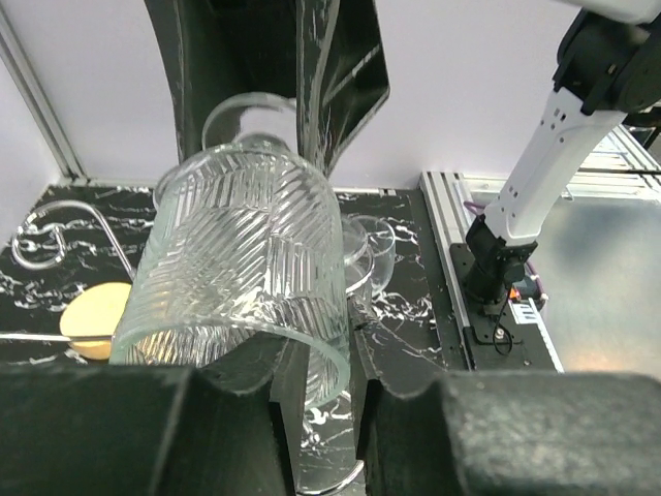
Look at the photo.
Guess how far the point at <249, 314> is from the lens.
It's roughly 97 mm from the lens.
I'd like the distance from the camera to the point at <309, 430>.
I'd say 502 mm.
What's the range from the camera to the point at <101, 305>?
The depth is 556 mm.
Say the depth of the point at <499, 189>.
About 850 mm.
camera to the point at <536, 214> longer than camera to the point at <168, 112>?
nope
How far does the camera sit from the point at <139, 324>?
Depth: 100 mm.
